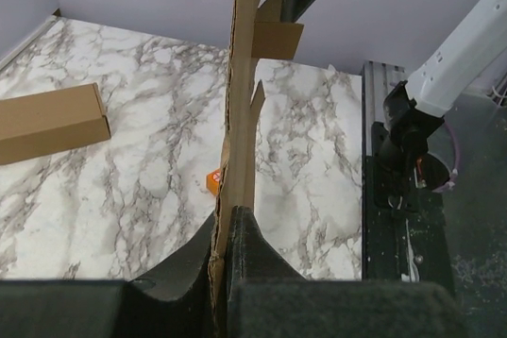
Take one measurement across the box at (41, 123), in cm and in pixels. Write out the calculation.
Actual size ≈ 10.3 cm
Edges: (36, 94), (47, 154)
Apparent size = √((47 − 36)² + (154 − 94)²) = 61 px
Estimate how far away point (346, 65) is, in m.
0.87
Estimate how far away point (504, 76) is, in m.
0.79
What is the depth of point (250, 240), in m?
0.10
